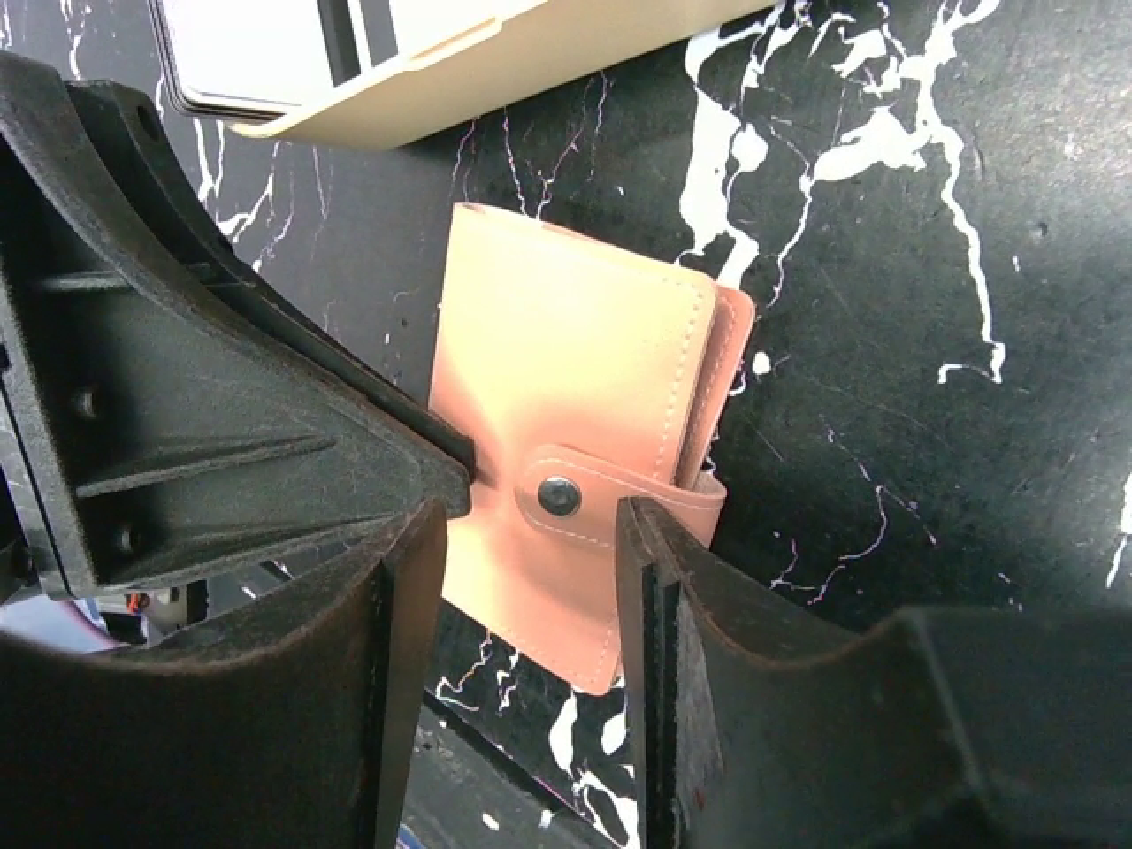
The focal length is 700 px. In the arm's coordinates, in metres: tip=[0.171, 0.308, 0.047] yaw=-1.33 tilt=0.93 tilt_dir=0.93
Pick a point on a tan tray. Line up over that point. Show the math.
Tan tray: pixel (489, 53)
Spot straight below the gripper: (557, 499)
Error right in the picture ≈ -0.006 m
Error up in the picture ≈ 0.089 m
Picture right, in the arm's axes = (cos(yaw), sin(yaw)) = (cos(-1.33), sin(-1.33)) = (0.238, -0.971)
Picture up, in the arm's axes = (-sin(yaw), cos(yaw)) = (0.971, 0.238)
Move = error right × picture right + error up × picture up = -0.006 × (0.238, -0.971) + 0.089 × (0.971, 0.238) = (0.085, 0.027) m
New position = tip + move = (0.171, 0.308) + (0.085, 0.027) = (0.256, 0.335) m
Length of the move = √(0.085² + 0.027²) = 0.089 m
Already lined up (within 0.02 m)? 0.089 ≥ 0.02, so no
